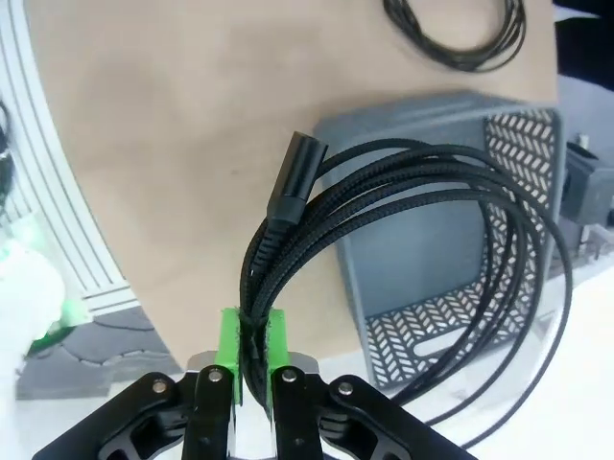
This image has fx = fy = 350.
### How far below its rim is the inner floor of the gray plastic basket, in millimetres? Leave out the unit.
123

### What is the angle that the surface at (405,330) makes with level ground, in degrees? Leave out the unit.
87

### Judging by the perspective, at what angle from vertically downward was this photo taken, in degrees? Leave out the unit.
30

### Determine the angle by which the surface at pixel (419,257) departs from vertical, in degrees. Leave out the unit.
90

